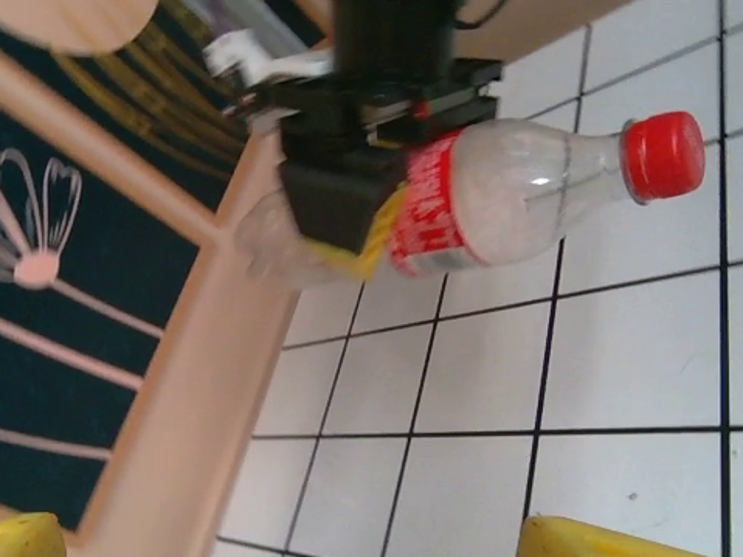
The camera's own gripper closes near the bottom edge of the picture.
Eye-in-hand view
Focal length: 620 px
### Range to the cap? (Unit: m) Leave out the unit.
0.212

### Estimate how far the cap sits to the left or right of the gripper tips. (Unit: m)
right 0.130

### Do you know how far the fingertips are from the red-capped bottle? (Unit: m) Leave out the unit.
0.196

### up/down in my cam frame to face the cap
up

